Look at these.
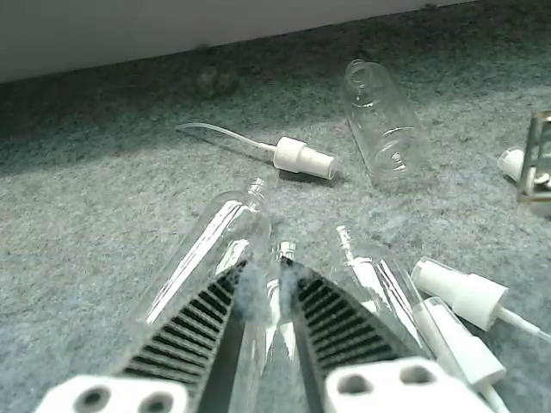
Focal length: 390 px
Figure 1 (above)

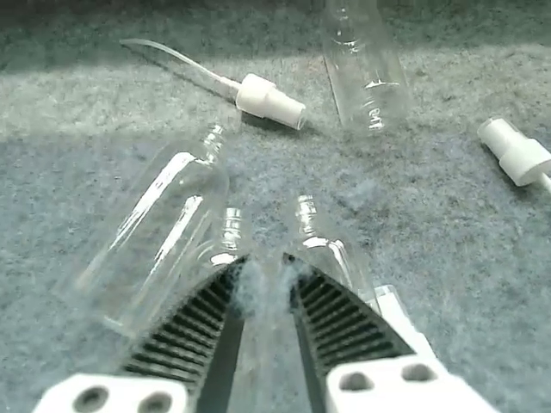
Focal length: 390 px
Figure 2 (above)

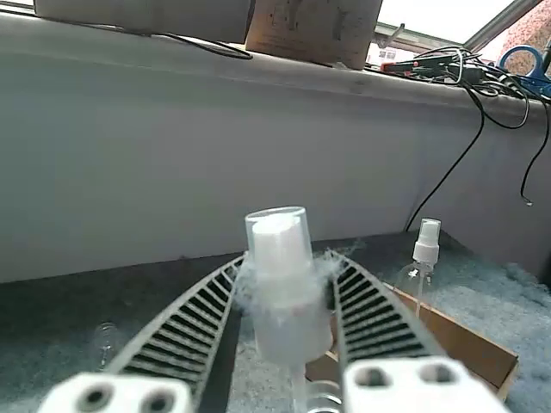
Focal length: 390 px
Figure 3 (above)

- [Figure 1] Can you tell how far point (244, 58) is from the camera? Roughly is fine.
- 0.40 metres
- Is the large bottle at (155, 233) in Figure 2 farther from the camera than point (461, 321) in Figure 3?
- nope
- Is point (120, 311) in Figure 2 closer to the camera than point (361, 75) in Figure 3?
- yep
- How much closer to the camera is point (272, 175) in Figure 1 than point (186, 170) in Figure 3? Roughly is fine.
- 0.19 metres
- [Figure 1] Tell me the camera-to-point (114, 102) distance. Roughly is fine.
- 0.38 metres
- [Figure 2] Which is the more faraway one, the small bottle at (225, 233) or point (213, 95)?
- point (213, 95)
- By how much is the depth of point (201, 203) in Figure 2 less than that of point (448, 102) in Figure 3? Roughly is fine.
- 0.44 metres
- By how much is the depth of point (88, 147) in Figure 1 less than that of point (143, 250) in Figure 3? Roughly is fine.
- 0.16 metres
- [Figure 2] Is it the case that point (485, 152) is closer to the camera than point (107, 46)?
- yep
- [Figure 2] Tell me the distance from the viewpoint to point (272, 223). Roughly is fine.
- 0.21 metres
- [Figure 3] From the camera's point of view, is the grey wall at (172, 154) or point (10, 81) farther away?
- the grey wall at (172, 154)
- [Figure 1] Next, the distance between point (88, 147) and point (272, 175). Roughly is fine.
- 0.17 metres
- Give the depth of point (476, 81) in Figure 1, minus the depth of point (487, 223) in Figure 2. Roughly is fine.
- 0.12 metres
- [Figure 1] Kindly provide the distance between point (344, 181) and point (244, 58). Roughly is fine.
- 0.20 metres
